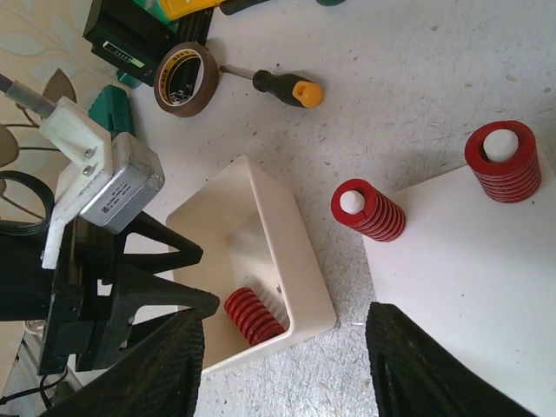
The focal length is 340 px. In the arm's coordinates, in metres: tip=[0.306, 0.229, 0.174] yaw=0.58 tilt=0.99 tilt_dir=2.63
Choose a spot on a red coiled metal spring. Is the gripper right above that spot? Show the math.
Red coiled metal spring: at (255, 321)
Where the gripper would land: (429, 331)
Gap right in the picture ≈ -0.128 m
Gap up in the picture ≈ 0.009 m
Picture right, in the arm's axes = (cos(yaw), sin(yaw)) = (cos(0.58), sin(0.58)) = (0.836, 0.548)
Picture up, in the arm's axes = (-sin(yaw), cos(yaw)) = (-0.548, 0.836)
Move = gap right * picture right + gap up * picture up = -0.128 * (0.836, 0.548) + 0.009 * (-0.548, 0.836) = (-0.112, -0.063) m
New position = tip + move = (0.306, 0.229) + (-0.112, -0.063) = (0.194, 0.166) m
Distance to move = sqrt((-0.112)^2 + (-0.063)^2) = 0.129 m
Lined up (within 0.02 m)? 0.129 >= 0.02, so no
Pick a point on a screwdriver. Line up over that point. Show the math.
Screwdriver: at (298, 91)
Where the gripper would land: (429, 331)
Gap right in the picture ≈ -0.077 m
Gap up in the picture ≈ 0.212 m
Picture right, in the arm's axes = (cos(yaw), sin(yaw)) = (cos(0.58), sin(0.58)) = (0.836, 0.548)
Picture up, in the arm's axes = (-sin(yaw), cos(yaw)) = (-0.548, 0.836)
Move = gap right * picture right + gap up * picture up = -0.077 * (0.836, 0.548) + 0.212 * (-0.548, 0.836) = (-0.181, 0.135) m
New position = tip + move = (0.306, 0.229) + (-0.181, 0.135) = (0.125, 0.364) m
Distance to move = sqrt((-0.181)^2 + 0.135^2) = 0.226 m
Lined up before moving (within 0.02 m)? 0.226 >= 0.02, so no
